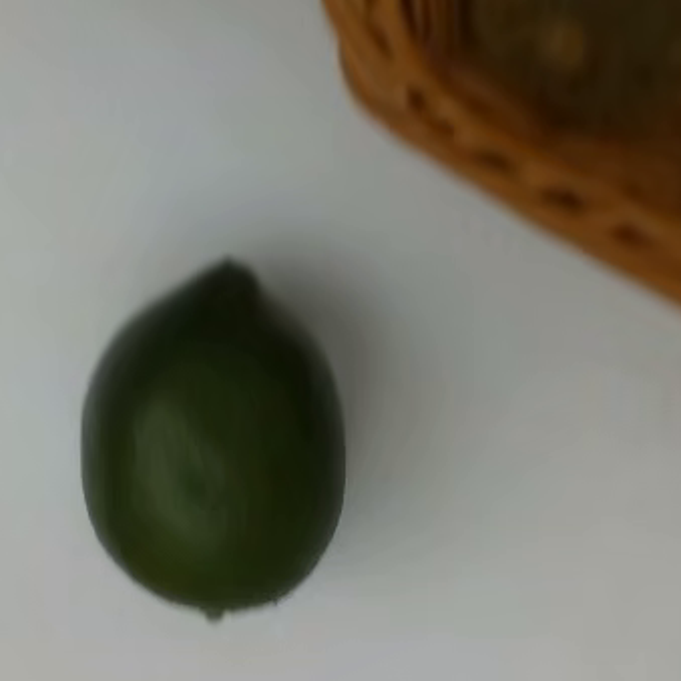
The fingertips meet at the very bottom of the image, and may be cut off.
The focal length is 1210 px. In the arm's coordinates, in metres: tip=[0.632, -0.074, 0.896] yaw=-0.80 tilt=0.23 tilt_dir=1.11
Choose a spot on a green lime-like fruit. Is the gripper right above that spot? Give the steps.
Green lime-like fruit: pixel (215, 440)
Where the gripper would land: (261, 423)
Offset right in the image: about -0.008 m
Offset up in the image: about -0.003 m
Image right, in the arm's axes = (cos(yaw), sin(yaw)) = (cos(-0.80), sin(-0.80)) = (0.697, -0.717)
Image up, in the arm's axes = (-sin(yaw), cos(yaw)) = (0.717, 0.697)
Move = offset right * image right + offset up * image up = -0.008 * (0.697, -0.717) + (-0.003) * (0.717, 0.697) = (-0.008, 0.004) m
Target = tip + move = (0.632, -0.074) + (-0.008, 0.004) = (0.624, -0.070) m
Length of the move = sqrt((-0.008)^2 + 0.004^2) = 0.009 m
Lined up (within 0.02 m)? 0.009 < 0.02, so yes
